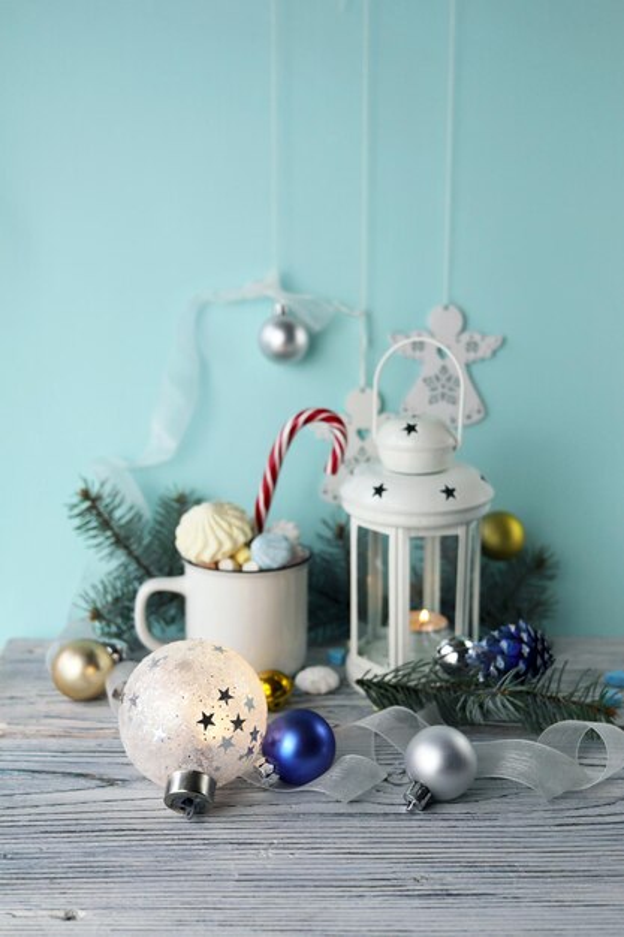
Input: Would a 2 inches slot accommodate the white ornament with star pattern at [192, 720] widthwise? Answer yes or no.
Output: No.
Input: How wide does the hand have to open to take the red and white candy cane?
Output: 1.9 inches.
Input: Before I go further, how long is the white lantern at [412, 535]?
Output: 9.1 inches.
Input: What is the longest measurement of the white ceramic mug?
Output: 4.8 inches.
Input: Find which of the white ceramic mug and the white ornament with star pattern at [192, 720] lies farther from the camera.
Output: The white ceramic mug.
